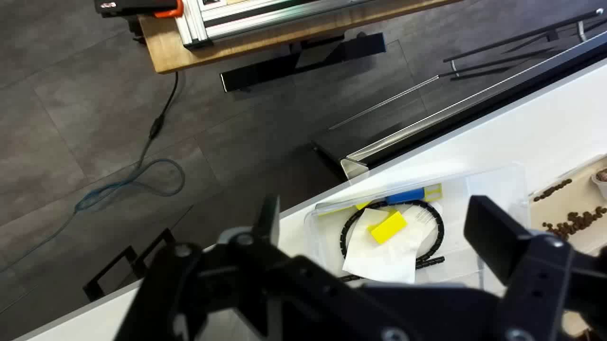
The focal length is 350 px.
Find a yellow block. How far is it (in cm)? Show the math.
Location: (384, 230)
Opposite edges: (373, 236), (402, 216)
Span in pixels = sqrt((402 - 373)^2 + (236 - 216)^2) = 35 px
Physical span ≈ 6.0 cm
Distance = focal length * physical span / span in pixels = 350 * 6.0 / 35 = 60.0 cm
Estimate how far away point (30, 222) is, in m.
1.450
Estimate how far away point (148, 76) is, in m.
1.382
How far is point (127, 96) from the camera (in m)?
1.392
